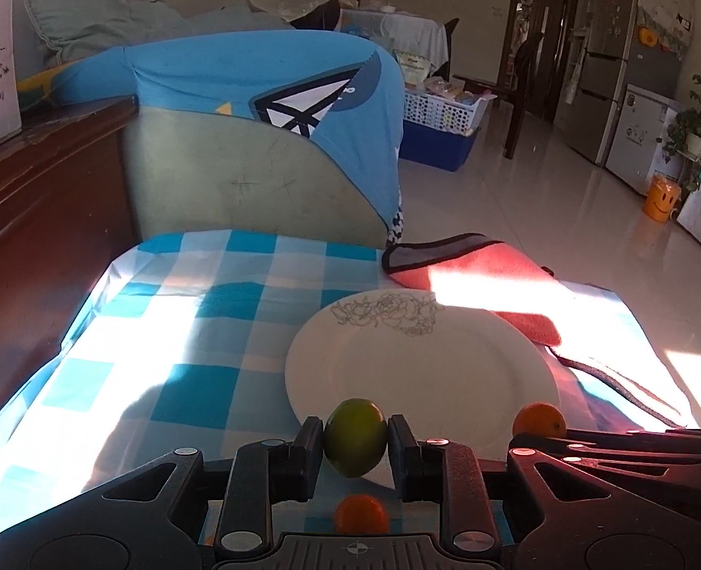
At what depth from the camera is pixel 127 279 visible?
37.8cm

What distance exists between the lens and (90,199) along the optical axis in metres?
0.330

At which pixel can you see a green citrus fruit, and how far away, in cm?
[357,436], 13.0 cm

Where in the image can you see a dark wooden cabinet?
(13, 239)

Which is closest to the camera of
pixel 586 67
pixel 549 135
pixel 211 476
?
pixel 211 476

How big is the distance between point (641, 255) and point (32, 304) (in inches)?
74.63

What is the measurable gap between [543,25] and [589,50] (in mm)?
1676

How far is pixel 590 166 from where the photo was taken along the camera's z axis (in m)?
2.478

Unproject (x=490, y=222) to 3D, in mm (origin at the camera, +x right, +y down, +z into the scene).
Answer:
(495, -230, 1345)

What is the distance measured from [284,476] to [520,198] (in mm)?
1739

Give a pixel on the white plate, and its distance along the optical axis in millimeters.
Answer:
[438, 367], 295 millimeters

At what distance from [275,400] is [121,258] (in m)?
0.265

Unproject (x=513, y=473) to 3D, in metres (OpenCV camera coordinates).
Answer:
(0.040, 0.045, 0.082)

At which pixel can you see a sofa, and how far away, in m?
(252, 175), 0.415 m

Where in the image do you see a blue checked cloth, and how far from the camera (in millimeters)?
(156, 383), 265 millimeters

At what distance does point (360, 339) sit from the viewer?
313mm

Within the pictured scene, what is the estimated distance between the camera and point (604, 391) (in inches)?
11.34

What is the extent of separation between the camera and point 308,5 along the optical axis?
156.7cm

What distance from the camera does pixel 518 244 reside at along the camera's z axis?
123.9 cm

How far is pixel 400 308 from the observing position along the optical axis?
343 mm

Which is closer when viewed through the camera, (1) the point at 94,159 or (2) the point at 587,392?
(2) the point at 587,392
